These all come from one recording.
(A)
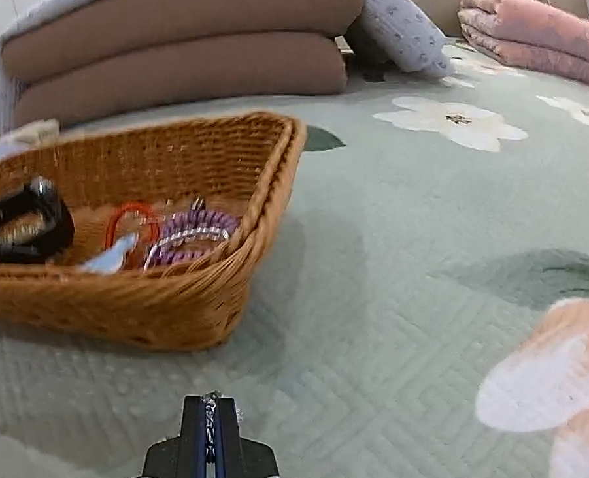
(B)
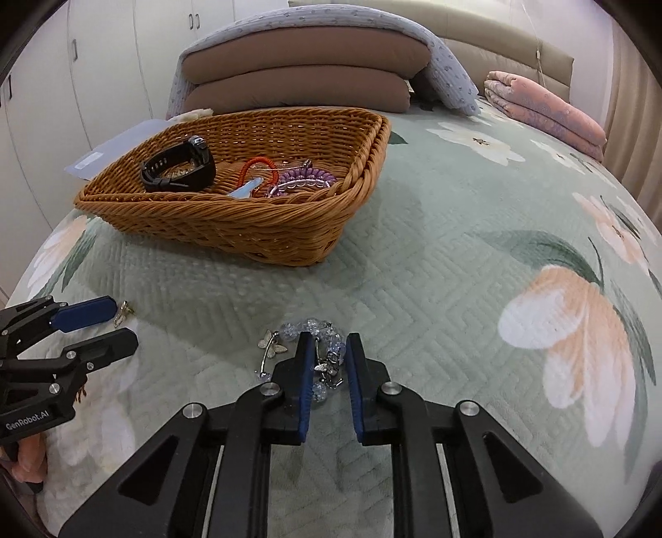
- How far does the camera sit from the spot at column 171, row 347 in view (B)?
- 12.5cm.
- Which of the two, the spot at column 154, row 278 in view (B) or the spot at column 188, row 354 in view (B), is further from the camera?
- The spot at column 154, row 278 in view (B).
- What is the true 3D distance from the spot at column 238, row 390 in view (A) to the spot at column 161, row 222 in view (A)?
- 11.7cm.
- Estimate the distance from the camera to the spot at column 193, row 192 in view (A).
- 29.0cm.
